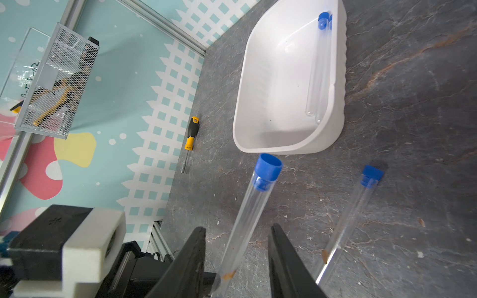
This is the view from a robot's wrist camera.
Prompt: which way to nudge the arm for the white tub at column 274, row 127, left or right
Response: right

Prompt: What's the distance from the claw tips to the blue cap at column 371, row 173? In centimetres, please. Leave out the unit.
Response: 16.4

Prompt: How much approach distance remains between the fingertips and the white tub at column 274, row 127? In centimetres, please. Leave out the unit.
Response: 22.5

